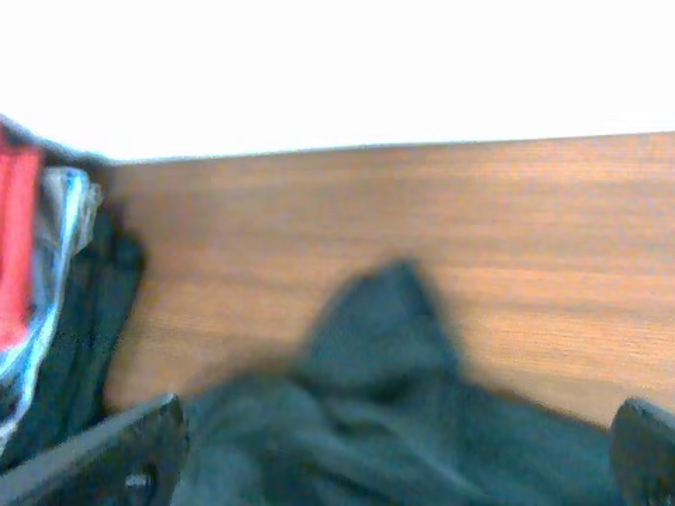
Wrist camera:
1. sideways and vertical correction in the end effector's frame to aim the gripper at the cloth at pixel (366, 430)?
left: 0.021 m and down: 0.146 m
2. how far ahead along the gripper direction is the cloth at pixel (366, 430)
0.137 m
